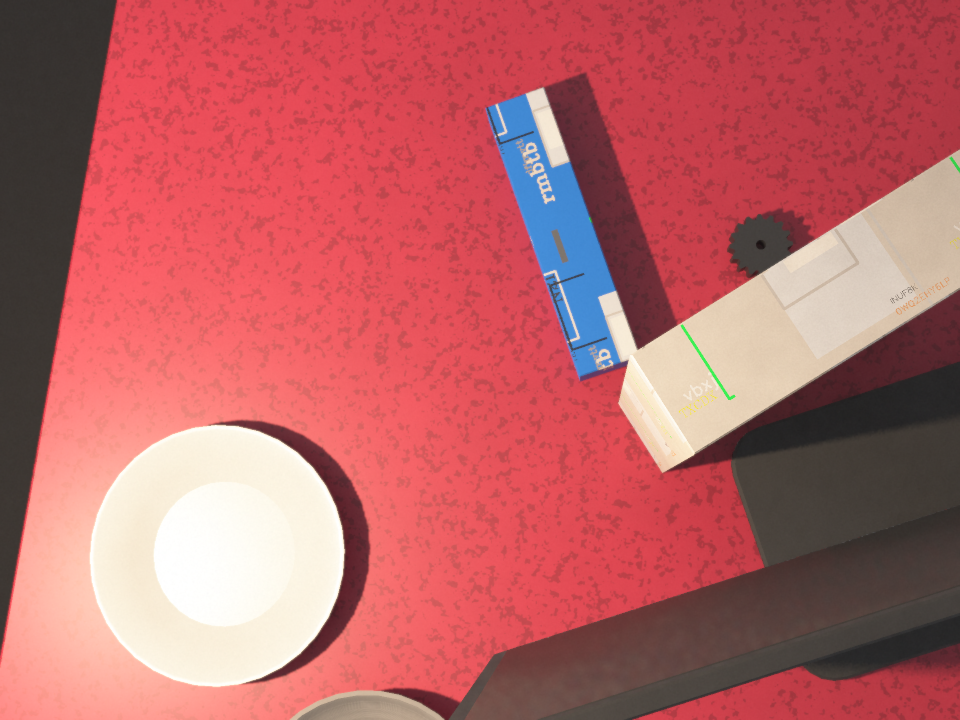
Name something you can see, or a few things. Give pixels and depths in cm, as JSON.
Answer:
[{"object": "gear", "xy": [760, 236], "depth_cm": 90.3}]

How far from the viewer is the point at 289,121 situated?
955mm

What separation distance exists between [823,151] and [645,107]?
12.3 centimetres

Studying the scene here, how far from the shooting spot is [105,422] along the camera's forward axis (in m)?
0.94

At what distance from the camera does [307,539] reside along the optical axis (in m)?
0.91

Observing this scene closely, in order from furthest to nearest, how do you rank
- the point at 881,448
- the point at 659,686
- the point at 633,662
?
the point at 881,448
the point at 633,662
the point at 659,686

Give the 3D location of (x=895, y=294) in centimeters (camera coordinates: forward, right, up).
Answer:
(62.5, 19.0, 3.0)

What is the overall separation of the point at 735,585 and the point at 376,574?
10.73 inches

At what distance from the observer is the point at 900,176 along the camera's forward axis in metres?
0.92

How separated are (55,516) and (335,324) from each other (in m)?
0.23

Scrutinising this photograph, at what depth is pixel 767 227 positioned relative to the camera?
903 mm

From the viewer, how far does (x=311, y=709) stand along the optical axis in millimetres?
877

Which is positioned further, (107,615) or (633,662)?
(107,615)

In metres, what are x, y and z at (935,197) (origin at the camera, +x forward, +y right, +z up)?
(0.629, 0.210, 0.075)

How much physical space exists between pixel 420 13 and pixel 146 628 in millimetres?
460

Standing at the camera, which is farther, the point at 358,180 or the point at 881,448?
the point at 358,180

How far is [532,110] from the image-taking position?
0.91 meters

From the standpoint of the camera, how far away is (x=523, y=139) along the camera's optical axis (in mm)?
903
